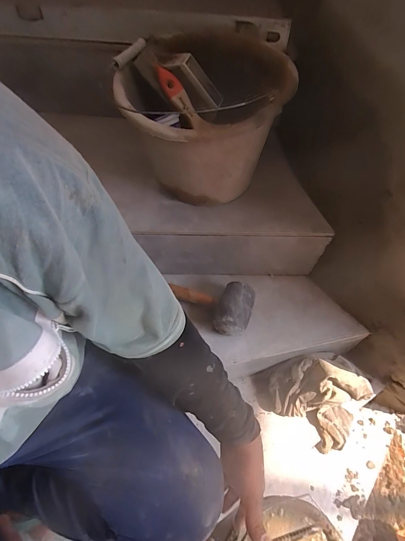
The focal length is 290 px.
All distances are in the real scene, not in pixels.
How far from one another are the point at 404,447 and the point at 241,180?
1.33 m

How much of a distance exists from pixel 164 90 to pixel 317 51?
1.421 ft

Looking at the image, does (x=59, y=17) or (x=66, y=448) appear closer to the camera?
(x=66, y=448)

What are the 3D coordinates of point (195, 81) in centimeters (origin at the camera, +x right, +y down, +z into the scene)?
(-1.1, -31.1, 47.7)

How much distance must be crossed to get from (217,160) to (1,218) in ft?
1.12

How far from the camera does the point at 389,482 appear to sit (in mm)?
904

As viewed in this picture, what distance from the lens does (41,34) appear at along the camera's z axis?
599mm

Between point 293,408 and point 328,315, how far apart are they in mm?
217

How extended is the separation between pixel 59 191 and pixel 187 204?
0.38m

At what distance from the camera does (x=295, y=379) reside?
2.069 ft

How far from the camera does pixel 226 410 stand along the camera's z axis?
1.278 ft

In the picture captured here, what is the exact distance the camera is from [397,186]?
431 mm

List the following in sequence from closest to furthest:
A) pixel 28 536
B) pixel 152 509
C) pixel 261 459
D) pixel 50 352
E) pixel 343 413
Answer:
1. pixel 50 352
2. pixel 152 509
3. pixel 261 459
4. pixel 28 536
5. pixel 343 413

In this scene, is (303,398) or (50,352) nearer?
(50,352)

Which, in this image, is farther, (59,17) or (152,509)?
(59,17)

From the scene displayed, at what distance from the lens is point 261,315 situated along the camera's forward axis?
619mm

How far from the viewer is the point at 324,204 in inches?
22.42

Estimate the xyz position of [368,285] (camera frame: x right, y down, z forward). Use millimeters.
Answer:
(323, 29, 565)

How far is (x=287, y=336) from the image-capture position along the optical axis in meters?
0.60

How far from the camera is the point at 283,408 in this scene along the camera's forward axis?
2.109 ft

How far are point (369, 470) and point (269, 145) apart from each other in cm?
84.2

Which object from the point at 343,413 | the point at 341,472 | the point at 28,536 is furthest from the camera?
the point at 341,472

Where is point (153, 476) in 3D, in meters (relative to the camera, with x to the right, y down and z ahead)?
(-0.061, 0.253, 0.357)
